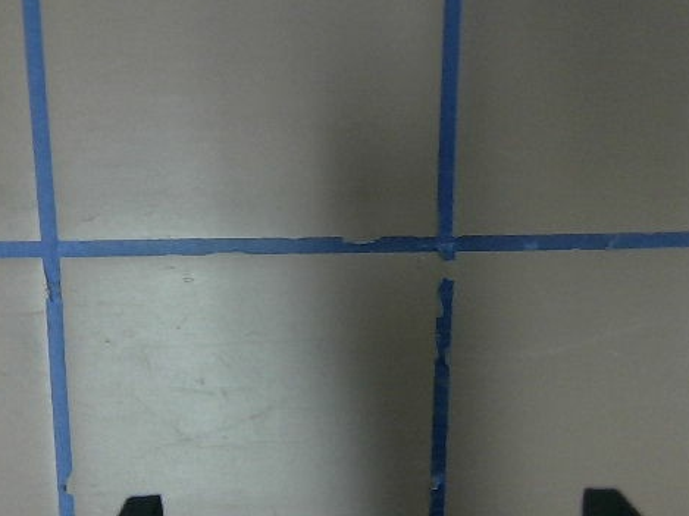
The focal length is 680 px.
(1) Length of the straight line joining the surface at [185, 357] and the surface at [348, 312] in cm? Roughly is fine. Use a full sentence.
Solution: Taking depth into account, the surface at [185, 357] and the surface at [348, 312] are 11 cm apart.
(2) I'd like the distance from the camera to the surface at [390, 359]. (in cm) Roughly is fine. Use a full sentence.
Solution: The surface at [390, 359] is at a depth of 44 cm.
(3) distance from camera to the surface at [348, 312] in cm? Roughly is fine. Use a full sentence.
Solution: The distance from the camera to the surface at [348, 312] is 43 cm.
(4) what is distance of the surface at [558, 222] to the camera
(in cm) Roughly is fine. Use a full sentence.
Solution: The surface at [558, 222] lies at roughly 43 cm from the camera.
